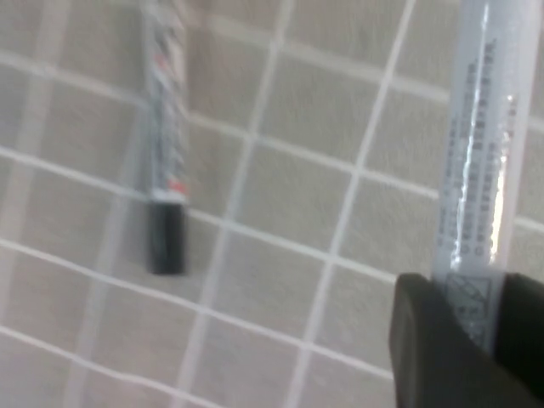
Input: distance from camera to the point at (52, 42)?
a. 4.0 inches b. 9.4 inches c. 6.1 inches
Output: b
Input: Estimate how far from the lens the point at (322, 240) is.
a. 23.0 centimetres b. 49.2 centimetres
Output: a
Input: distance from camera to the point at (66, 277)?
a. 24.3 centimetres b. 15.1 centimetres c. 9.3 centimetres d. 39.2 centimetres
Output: a
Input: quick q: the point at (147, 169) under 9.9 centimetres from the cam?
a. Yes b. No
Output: b
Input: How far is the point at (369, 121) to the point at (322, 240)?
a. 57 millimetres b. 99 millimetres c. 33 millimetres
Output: a
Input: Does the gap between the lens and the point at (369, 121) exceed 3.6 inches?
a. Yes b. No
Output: a
